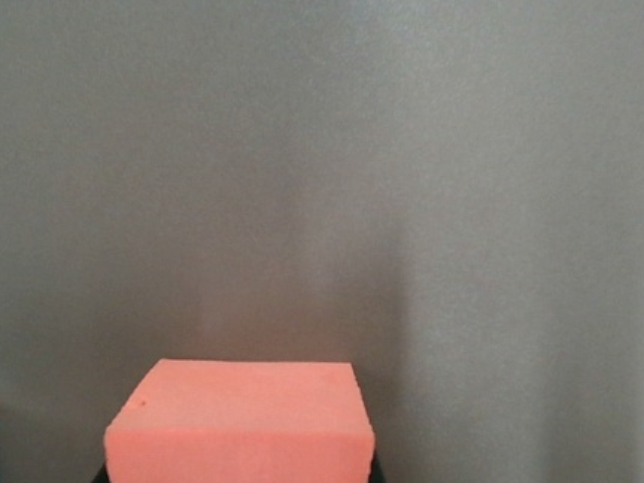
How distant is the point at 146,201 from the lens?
178 millimetres

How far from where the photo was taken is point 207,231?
0.589 feet

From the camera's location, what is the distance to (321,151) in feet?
0.59

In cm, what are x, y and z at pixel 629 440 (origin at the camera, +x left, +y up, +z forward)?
(-9.6, -6.3, 18.4)

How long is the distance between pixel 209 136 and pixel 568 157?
109 mm

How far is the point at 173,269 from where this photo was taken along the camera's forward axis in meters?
0.18

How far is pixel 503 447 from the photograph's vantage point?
18.4cm

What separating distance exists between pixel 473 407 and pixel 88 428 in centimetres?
12.5

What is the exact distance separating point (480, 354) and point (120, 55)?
0.14m

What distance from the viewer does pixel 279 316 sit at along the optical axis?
181 mm

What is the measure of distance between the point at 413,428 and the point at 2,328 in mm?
137

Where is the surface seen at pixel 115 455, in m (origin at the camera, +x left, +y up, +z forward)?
(0.045, -0.047, 0.120)

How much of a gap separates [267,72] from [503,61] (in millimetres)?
70

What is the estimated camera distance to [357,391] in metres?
0.15

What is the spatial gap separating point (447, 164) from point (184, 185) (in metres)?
0.08

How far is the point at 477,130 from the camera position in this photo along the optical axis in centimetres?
18.0

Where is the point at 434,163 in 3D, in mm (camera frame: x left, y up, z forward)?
(-34, 24, 180)

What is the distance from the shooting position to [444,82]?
17.9 centimetres
